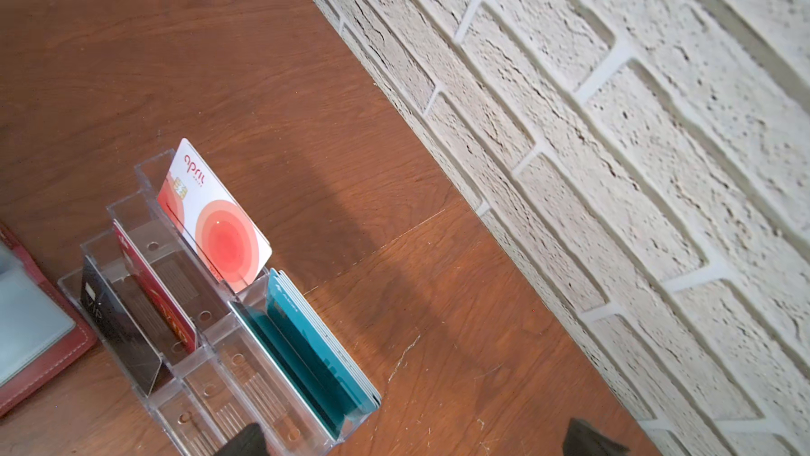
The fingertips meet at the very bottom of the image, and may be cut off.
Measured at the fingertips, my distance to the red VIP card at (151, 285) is twenty centimetres.
